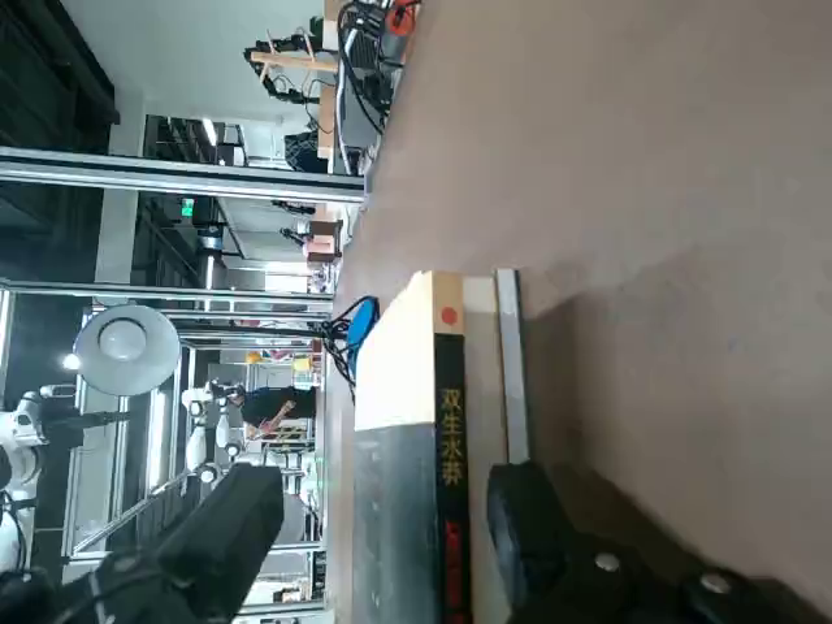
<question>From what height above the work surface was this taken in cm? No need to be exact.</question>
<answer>Approximately 9 centimeters.</answer>
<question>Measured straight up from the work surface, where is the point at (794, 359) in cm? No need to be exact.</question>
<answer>Approximately 0 centimeters.</answer>
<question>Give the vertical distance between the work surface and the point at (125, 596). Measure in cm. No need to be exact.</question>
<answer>Approximately 12 centimeters.</answer>
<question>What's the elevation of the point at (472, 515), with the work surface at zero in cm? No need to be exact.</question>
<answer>Approximately 4 centimeters.</answer>
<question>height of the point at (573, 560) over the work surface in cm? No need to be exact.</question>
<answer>Approximately 4 centimeters.</answer>
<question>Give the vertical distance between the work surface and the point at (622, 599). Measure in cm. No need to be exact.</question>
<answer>Approximately 4 centimeters.</answer>
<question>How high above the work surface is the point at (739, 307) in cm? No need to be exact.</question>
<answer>Approximately 0 centimeters.</answer>
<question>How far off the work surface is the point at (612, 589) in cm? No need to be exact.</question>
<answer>Approximately 4 centimeters.</answer>
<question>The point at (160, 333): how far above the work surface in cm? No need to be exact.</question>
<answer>Approximately 27 centimeters.</answer>
